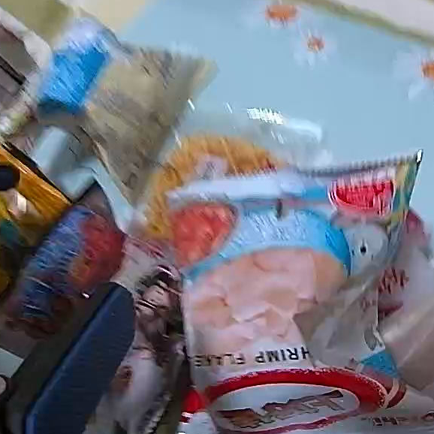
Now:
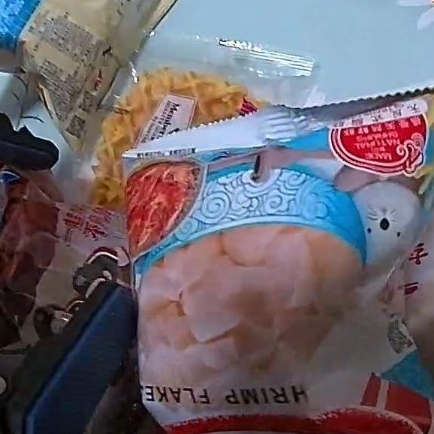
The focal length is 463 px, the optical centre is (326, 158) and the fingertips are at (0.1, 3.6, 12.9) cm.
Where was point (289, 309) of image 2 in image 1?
[301, 299]
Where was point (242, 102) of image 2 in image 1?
[266, 162]
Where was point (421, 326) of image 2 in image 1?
[402, 332]
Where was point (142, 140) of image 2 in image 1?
[183, 187]
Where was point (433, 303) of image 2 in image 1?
[411, 316]
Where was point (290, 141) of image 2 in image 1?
[300, 192]
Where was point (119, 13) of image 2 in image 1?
[164, 87]
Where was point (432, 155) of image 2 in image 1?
[397, 205]
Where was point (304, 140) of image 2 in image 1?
[310, 192]
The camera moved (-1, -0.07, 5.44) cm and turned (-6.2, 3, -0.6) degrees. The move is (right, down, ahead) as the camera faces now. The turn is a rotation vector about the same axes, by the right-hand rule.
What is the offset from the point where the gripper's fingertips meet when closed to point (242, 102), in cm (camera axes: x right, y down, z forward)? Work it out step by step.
Match in image 1: (266, 162)
Lens distortion: small
With the camera's turn undone = (266, 162) rotated by (6.2, -3, 0.6) degrees = (241, 111)
Shift in y = 111 - 102 = 9 px, too small to triangulate
Depth ~ 21.1 cm
Right of the camera = (x - centre x) * depth / focal length = (242 - 326) * 21.1 / 463 = -3.8 cm
Down from the camera = (y - centre y) * depth / focal length = (102 - 158) * 21.1 / 463 = -2.6 cm
From the fingertips = (right, down, depth) - fingertips = (-3.8, -2.6, 21.1) - (0.1, 3.6, 12.9) = (-3.9, -6.2, 8.2) cm
Is that point where the fingertips would close? no
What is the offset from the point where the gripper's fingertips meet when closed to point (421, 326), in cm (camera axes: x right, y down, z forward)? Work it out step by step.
Match in image 1: (402, 332)
Lens distortion: too large to triangulate
Depth ~ 15.2 cm
Right of the camera ~ 3.3 cm
Down from the camera ~ 5.9 cm
From the fingertips = (right, down, depth) - fingertips = (3.3, 5.9, 15.2) - (0.1, 3.6, 12.9) = (3.2, 2.3, 2.3) cm
Is that point where the fingertips would close? no
